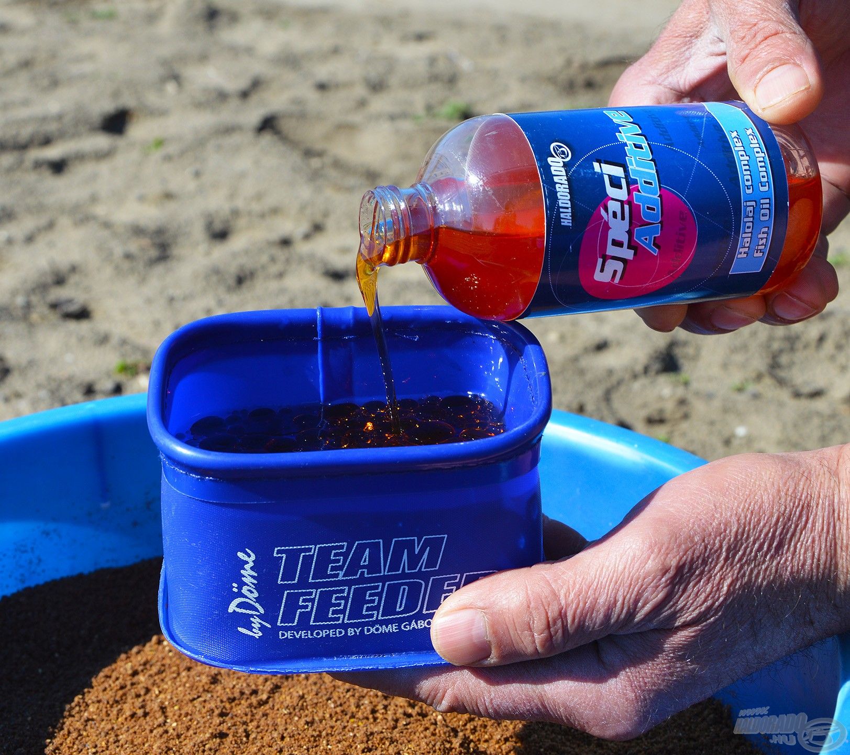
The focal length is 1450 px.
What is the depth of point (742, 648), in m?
0.50
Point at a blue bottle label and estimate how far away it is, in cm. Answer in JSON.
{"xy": [656, 204], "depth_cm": 48.0}
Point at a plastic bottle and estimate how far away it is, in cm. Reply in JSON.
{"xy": [599, 211], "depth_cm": 47.4}
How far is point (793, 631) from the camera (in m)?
0.50
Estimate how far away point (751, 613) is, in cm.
49.2
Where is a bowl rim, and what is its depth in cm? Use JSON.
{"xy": [344, 456], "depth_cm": 43.5}
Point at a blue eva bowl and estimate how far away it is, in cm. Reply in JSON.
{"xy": [349, 504], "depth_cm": 44.8}
